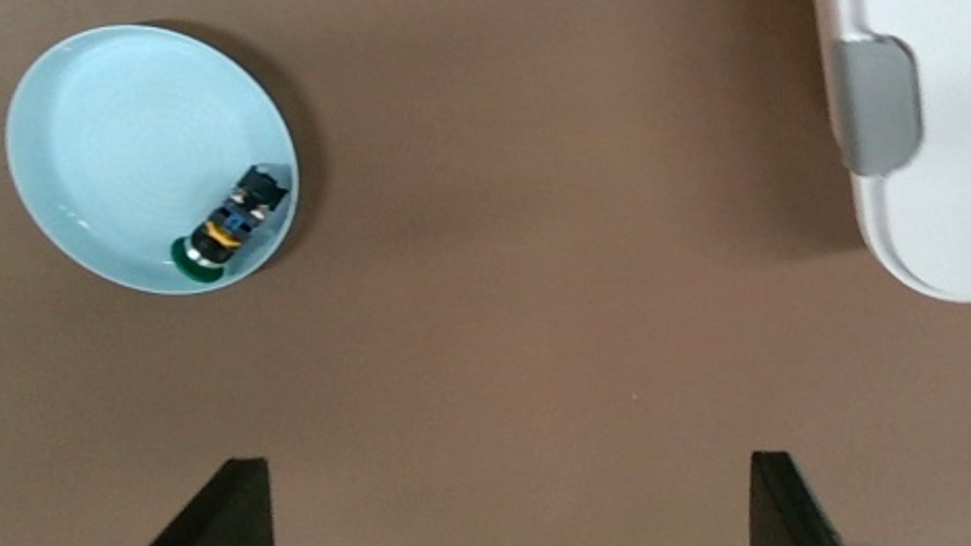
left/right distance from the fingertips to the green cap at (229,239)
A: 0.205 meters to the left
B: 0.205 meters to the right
A
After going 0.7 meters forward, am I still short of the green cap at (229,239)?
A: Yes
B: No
B
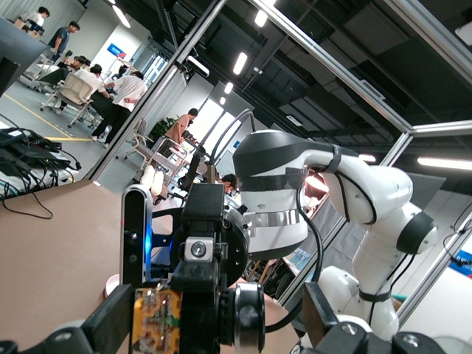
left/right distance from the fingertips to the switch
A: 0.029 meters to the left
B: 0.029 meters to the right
A
